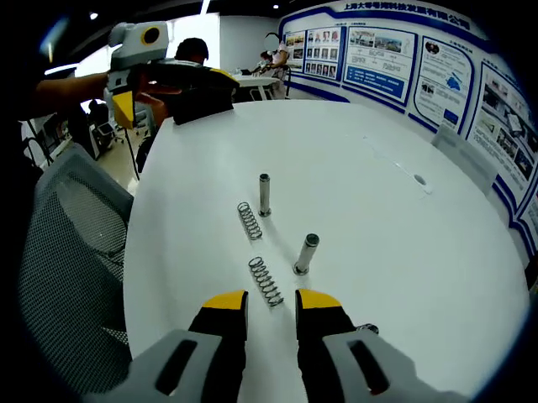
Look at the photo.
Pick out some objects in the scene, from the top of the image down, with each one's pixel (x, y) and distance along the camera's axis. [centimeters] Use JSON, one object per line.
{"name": "metal pin", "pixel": [265, 209], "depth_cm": 22.3}
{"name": "metal spring", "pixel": [254, 232], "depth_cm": 20.8}
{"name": "metal pin", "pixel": [301, 267], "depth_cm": 16.7}
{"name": "metal spring", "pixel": [258, 268], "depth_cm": 17.7}

